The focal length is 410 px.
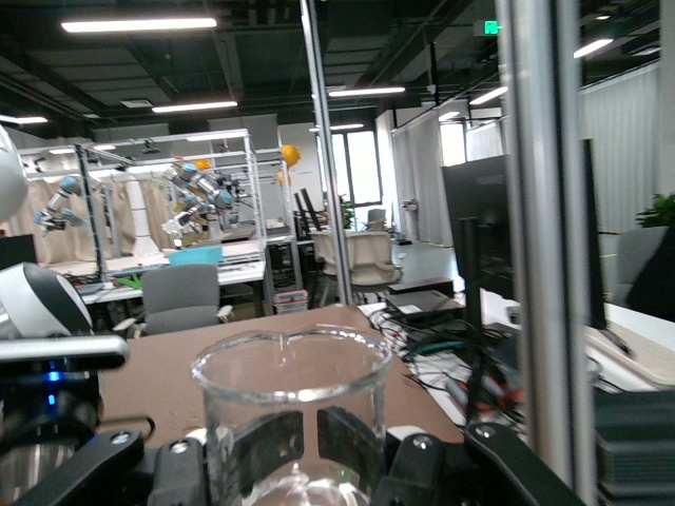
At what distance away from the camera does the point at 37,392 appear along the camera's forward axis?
0.691ft

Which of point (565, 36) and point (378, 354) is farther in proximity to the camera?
point (565, 36)

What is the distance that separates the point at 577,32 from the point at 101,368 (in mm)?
391

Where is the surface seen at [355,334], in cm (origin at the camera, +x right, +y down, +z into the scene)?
(0.5, 2.6, 13.1)

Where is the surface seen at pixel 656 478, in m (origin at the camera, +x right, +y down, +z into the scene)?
(0.330, 0.233, 0.422)

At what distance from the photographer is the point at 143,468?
102 mm

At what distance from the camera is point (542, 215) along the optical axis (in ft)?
1.01

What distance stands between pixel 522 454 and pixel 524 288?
0.26 meters

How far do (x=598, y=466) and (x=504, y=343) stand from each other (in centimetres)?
45.4

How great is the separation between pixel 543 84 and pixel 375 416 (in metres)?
0.29

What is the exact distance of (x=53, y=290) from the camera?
31.5 centimetres

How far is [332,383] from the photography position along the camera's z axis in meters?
0.13

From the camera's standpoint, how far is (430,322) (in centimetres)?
112.9

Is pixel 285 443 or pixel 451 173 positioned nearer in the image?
pixel 285 443

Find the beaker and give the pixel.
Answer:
(286, 407)

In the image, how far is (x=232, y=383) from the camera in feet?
0.39

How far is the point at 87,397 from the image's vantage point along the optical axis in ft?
0.74

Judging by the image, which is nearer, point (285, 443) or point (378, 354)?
point (285, 443)
